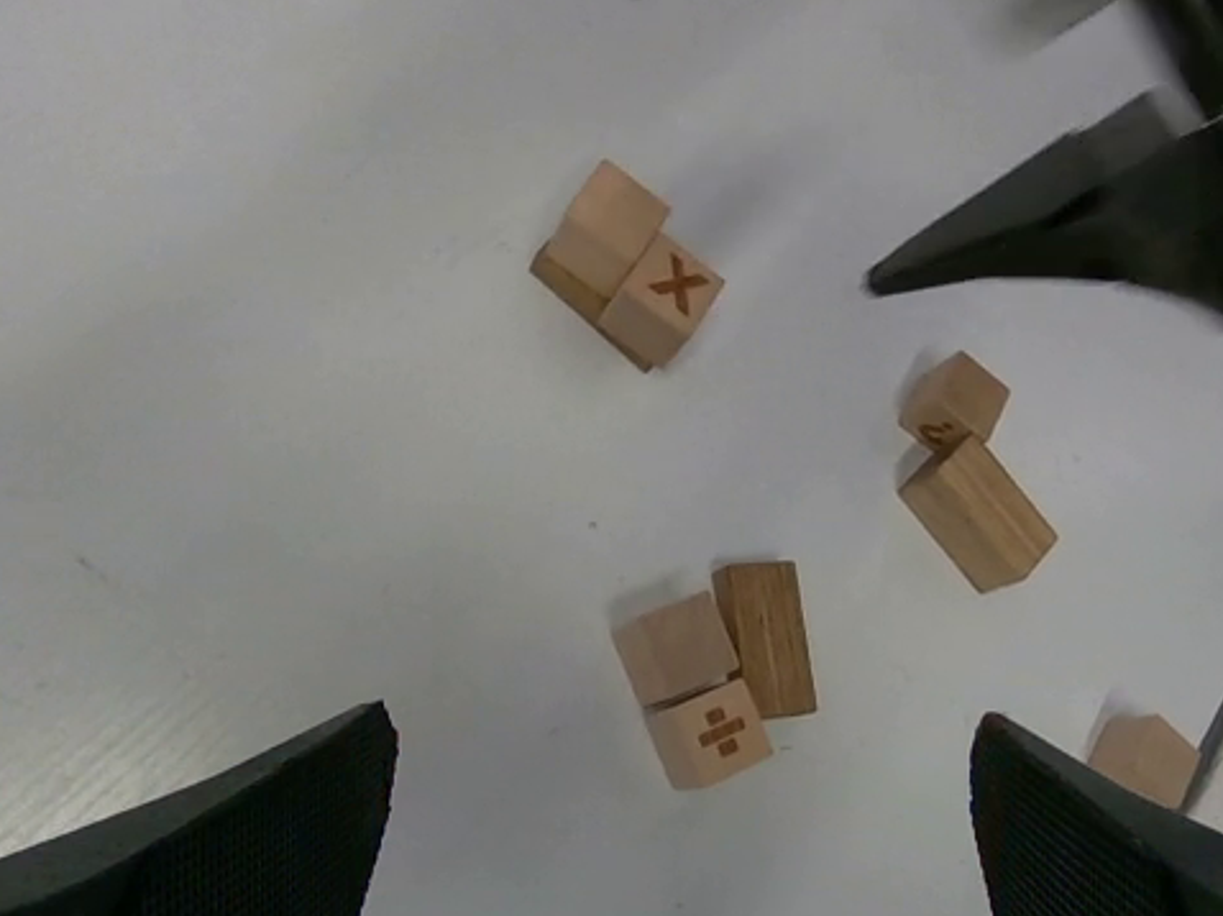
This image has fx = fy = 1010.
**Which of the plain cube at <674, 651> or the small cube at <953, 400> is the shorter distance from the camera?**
The plain cube.

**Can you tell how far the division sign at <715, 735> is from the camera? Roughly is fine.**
That's 0.35 m.

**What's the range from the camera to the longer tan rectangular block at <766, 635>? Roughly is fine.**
Around 0.38 m.

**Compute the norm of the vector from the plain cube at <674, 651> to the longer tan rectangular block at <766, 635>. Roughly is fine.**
The distance is about 0.04 m.

